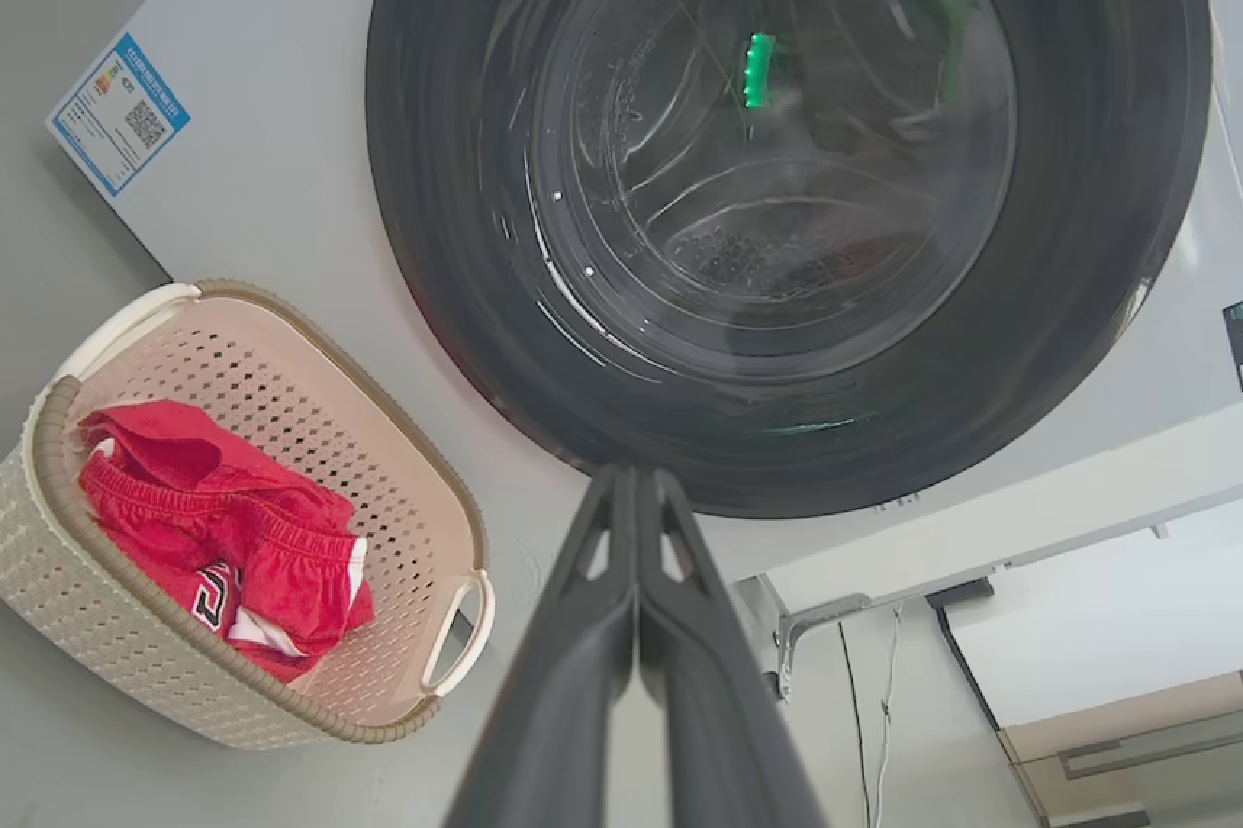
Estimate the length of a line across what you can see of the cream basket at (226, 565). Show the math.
True span ≈ 23.4 cm
Edges: (126, 691), (373, 383)
Apparent span = √((373 - 126)² + (691 - 383)²) = 395 px
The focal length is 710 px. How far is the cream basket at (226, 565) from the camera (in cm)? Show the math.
Depth = focal length × true span / apparent span = 710 × 23.4 / 395 = 42.1 cm
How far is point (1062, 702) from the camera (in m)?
3.240
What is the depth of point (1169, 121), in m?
0.342
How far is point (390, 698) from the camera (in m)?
0.452
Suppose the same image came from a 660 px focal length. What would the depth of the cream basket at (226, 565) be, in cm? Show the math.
Depth = focal length × true span / apparent span = 660 × 23.4 / 395 = 39.1 cm
